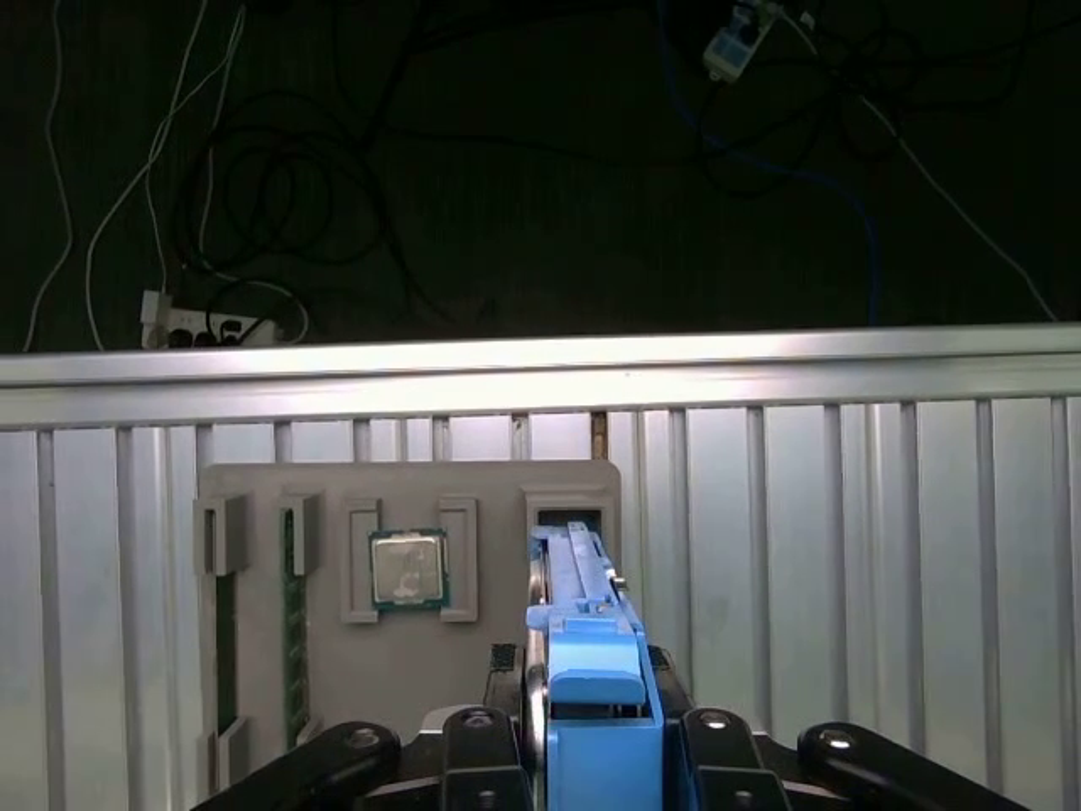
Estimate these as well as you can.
Compare the depth of the processor chip at (x=407, y=570) and the disk at (x=583, y=678); which is closer to the camera? -> Pretty sure it's the disk.
Jaw opening for the processor chip at (x=407, y=570)? -> Around 3.6 cm, I'd say.
How far apart, point to point, are the processor chip at (x=407, y=570) and the grey holder tray at (x=492, y=490)? -> It's about 5.4 cm.
